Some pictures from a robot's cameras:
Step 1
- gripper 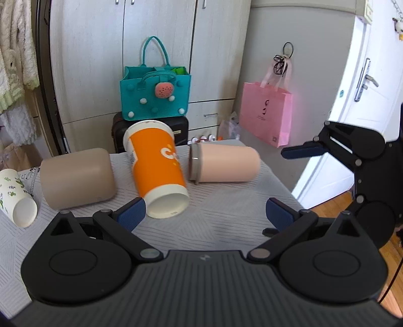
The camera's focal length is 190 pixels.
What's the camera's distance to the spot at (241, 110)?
approx. 100.9 cm
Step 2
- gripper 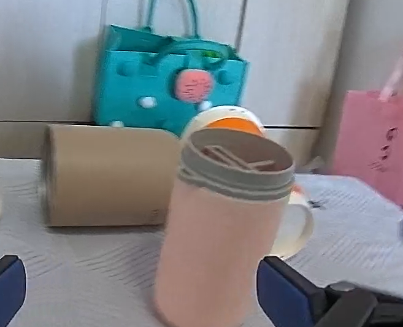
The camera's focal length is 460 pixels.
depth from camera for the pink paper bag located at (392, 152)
approx. 99.6 cm
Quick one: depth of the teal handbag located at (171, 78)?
approx. 86.9 cm
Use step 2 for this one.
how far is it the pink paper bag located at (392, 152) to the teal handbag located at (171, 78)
approx. 53.3 cm
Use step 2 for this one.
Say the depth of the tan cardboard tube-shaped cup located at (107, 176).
approx. 31.1 cm
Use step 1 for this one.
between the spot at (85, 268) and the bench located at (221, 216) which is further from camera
the bench located at (221, 216)
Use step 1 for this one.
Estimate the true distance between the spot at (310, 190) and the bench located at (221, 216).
approx. 90.1 cm
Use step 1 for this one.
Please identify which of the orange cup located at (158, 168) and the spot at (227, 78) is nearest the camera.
the orange cup located at (158, 168)
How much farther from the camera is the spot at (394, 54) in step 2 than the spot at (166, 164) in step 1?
85.4 cm
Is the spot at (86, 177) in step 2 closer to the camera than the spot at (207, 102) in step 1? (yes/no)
yes
